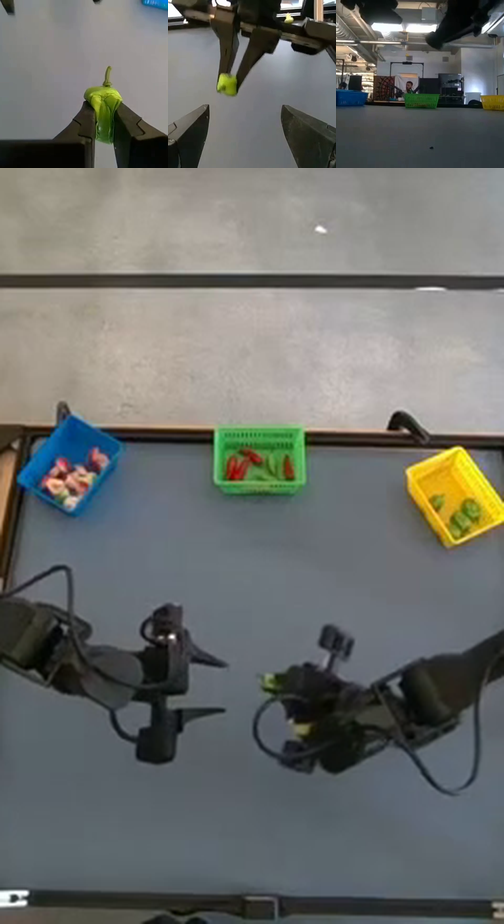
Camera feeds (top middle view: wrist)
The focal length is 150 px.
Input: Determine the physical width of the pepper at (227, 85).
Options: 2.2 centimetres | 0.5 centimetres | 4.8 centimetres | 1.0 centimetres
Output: 2.2 centimetres
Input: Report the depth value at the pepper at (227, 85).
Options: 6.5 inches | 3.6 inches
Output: 6.5 inches
